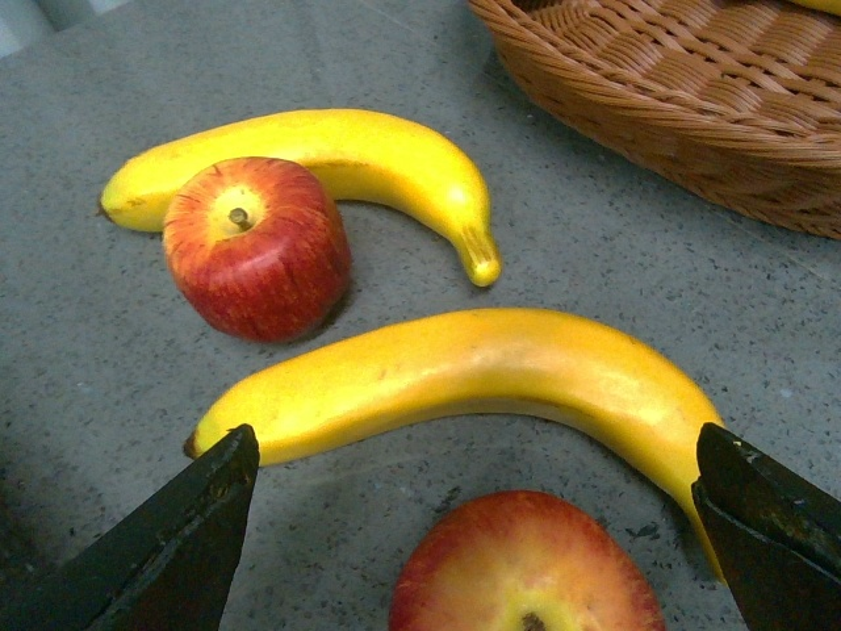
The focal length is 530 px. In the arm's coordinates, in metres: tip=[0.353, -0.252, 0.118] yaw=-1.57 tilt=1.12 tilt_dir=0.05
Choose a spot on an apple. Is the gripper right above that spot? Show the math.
Apple: pixel (515, 559)
Where the gripper would land: (464, 500)
Offset right in the picture ~ 0.011 m
Offset up in the picture ~ -0.016 m
Picture right, in the arm's axes = (cos(yaw), sin(yaw)) = (cos(-1.57), sin(-1.57)) = (0.001, -1.000)
Picture up, in the arm's axes = (-sin(yaw), cos(yaw)) = (1.000, 0.001)
Move = offset right * picture right + offset up * picture up = 0.011 * (0.001, -1.000) + (-0.016) * (1.000, 0.001) = (-0.016, -0.011) m
Target = tip + move = (0.353, -0.252) + (-0.016, -0.011) = (0.337, -0.263) m
Length of the move = sqrt((-0.016)**2 + (-0.011)**2) = 0.019 m
Lined up (within 0.02 m)? 0.019 < 0.02, so yes
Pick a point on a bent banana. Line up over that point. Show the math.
Bent banana: pixel (369, 157)
Where the gripper would land: (464, 500)
Offset right in the picture ~ -0.037 m
Offset up in the picture ~ 0.153 m
Picture right, in the arm's axes = (cos(yaw), sin(yaw)) = (cos(-1.57), sin(-1.57)) = (0.001, -1.000)
Picture up, in the arm's axes = (-sin(yaw), cos(yaw)) = (1.000, 0.001)
Move = offset right * picture right + offset up * picture up = -0.037 * (0.001, -1.000) + 0.153 * (1.000, 0.001) = (0.153, 0.037) m
Target = tip + move = (0.353, -0.252) + (0.153, 0.037) = (0.506, -0.215) m
Length of the move = sqrt(0.153**2 + 0.037**2) = 0.157 m
Lined up to begin with (within 0.02 m)? 0.157 >= 0.02, so no
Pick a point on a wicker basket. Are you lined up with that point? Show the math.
Wicker basket: pixel (731, 88)
Where the gripper would land: (464, 500)
Offset right in the picture ~ 0.149 m
Offset up in the picture ~ 0.221 m
Picture right, in the arm's axes = (cos(yaw), sin(yaw)) = (cos(-1.57), sin(-1.57)) = (0.001, -1.000)
Picture up, in the arm's axes = (-sin(yaw), cos(yaw)) = (1.000, 0.001)
Move = offset right * picture right + offset up * picture up = 0.149 * (0.001, -1.000) + 0.221 * (1.000, 0.001) = (0.221, -0.149) m
Target = tip + move = (0.353, -0.252) + (0.221, -0.149) = (0.574, -0.401) m
Length of the move = sqrt(0.221**2 + (-0.149)**2) = 0.267 m
Lined up (within 0.02 m)? 0.267 >= 0.02, so no
